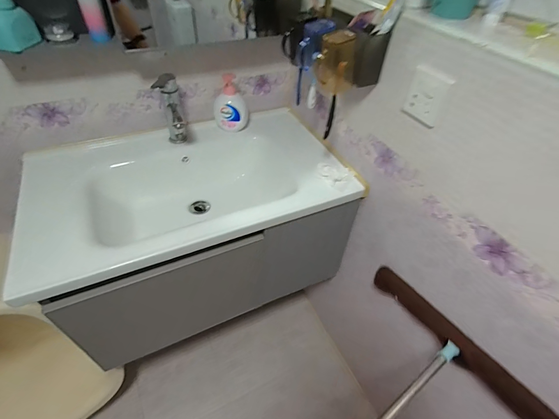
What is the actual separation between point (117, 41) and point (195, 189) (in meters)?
0.419

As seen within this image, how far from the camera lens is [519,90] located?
43.8 centimetres

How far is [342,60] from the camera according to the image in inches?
25.06

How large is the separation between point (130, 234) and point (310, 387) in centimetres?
89.2

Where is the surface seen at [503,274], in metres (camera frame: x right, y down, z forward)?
(0.402, 0.117, 0.547)

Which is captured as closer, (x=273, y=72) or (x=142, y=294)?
(x=273, y=72)

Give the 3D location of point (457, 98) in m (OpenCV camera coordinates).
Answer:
(0.307, -0.191, 0.524)

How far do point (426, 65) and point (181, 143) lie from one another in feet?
2.172

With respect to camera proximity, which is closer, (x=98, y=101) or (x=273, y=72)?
(x=98, y=101)

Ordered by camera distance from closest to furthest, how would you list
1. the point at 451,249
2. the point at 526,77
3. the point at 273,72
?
the point at 526,77 < the point at 451,249 < the point at 273,72

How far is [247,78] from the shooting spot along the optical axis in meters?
0.945

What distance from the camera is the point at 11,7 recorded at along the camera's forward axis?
1.864 ft

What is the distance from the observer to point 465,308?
0.635 m

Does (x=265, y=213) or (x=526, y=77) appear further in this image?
(x=265, y=213)

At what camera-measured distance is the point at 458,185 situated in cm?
57.8

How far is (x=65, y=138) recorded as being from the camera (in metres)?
0.811

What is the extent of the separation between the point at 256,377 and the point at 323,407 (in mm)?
283

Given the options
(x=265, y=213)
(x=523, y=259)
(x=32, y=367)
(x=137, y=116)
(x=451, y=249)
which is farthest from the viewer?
(x=32, y=367)

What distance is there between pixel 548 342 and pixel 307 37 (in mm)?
725

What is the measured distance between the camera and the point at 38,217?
684 millimetres

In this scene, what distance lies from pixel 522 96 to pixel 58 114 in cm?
96.3

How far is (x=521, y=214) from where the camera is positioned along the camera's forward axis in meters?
0.495

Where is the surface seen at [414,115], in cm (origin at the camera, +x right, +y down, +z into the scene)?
(27.3, -19.1, 61.7)
